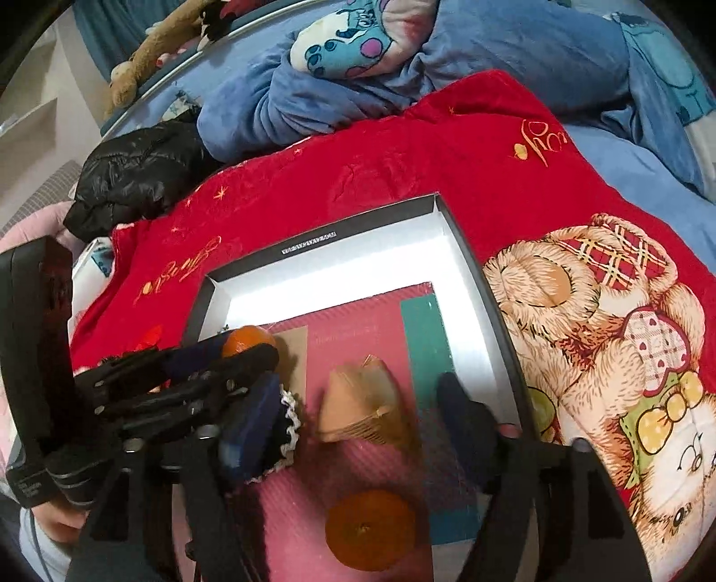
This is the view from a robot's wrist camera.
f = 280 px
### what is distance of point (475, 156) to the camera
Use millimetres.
235 mm.

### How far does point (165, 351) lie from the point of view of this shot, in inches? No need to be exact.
6 in.

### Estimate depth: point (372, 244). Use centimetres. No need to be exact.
20 cm.

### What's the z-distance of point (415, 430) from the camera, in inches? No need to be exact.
5 in.

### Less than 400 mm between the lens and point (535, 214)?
Yes.

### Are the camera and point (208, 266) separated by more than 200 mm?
Yes.

